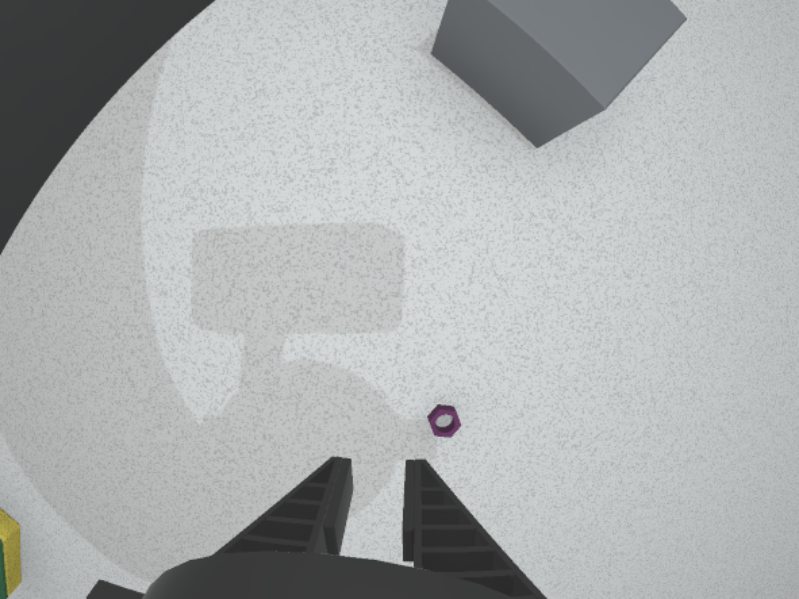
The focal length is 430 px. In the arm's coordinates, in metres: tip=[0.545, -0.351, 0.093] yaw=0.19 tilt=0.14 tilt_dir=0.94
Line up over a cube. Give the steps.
Cube: pixel (552, 54)
Going straight down, the gripper lands at: (376, 383)
Gap right in the image ≈ 0.051 m
Gap up in the image ≈ 0.121 m
Image right, in the arm's axes = (cos(yaw), sin(yaw)) = (cos(0.19), sin(0.19)) = (0.982, 0.189)
Image up, in the arm's axes = (-sin(yaw), cos(yaw)) = (-0.189, 0.982)
Move = gap right * image right + gap up * image up = 0.051 * (0.982, 0.189) + 0.121 * (-0.189, 0.982) = (0.027, 0.128) m
Target = tip + move = (0.545, -0.351) + (0.027, 0.128) = (0.572, -0.223) m
Length of the move = sqrt(0.027^2 + 0.128^2) = 0.131 m
Lined up before moving (within 0.02 m)? 0.131 >= 0.02, so no
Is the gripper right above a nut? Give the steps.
Nut: pixel (446, 429)
Going straight down, the gripper lands at: (376, 383)
Gap right in the image ≈ 0.031 m
Gap up in the image ≈ -0.021 m
Image right, in the arm's axes = (cos(yaw), sin(yaw)) = (cos(0.19), sin(0.19)) = (0.982, 0.189)
Image up, in the arm's axes = (-sin(yaw), cos(yaw)) = (-0.189, 0.982)
Move = gap right * image right + gap up * image up = 0.031 * (0.982, 0.189) + (-0.021) * (-0.189, 0.982) = (0.034, -0.015) m
Target = tip + move = (0.545, -0.351) + (0.034, -0.015) = (0.579, -0.366) m
Length of the move = sqrt(0.034^2 + (-0.015)^2) = 0.037 m
Lined up (within 0.02 m)? 0.037 >= 0.02, so no
